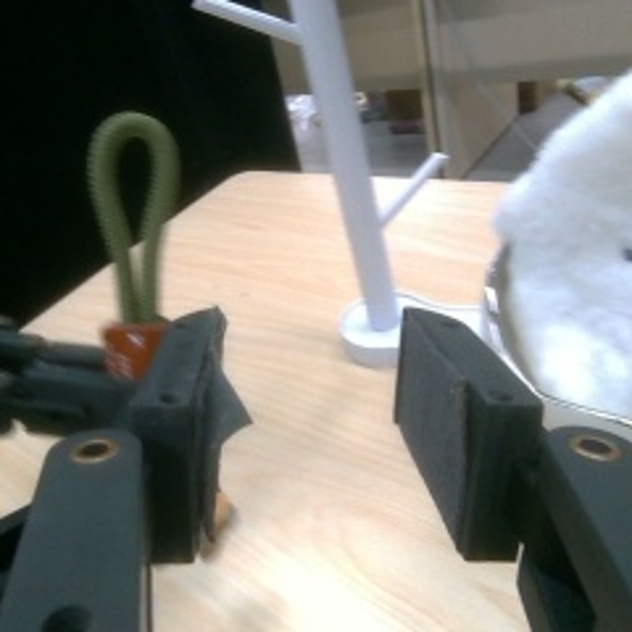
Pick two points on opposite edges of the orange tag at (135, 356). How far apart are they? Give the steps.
True span ≈ 1.8 cm
Opposite edges: (135, 325), (135, 377)
Apparent span = 377 - 325 = 52 px
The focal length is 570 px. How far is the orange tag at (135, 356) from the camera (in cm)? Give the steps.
Depth = focal length · true span / apparent span = 570 · 1.8 / 52 = 19.7 cm
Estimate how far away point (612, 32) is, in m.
1.354
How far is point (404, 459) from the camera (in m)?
0.295
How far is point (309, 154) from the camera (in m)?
2.023
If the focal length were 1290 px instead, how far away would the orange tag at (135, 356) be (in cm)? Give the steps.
Depth = focal length · true span / apparent span = 1290 · 1.8 / 52 = 44.7 cm
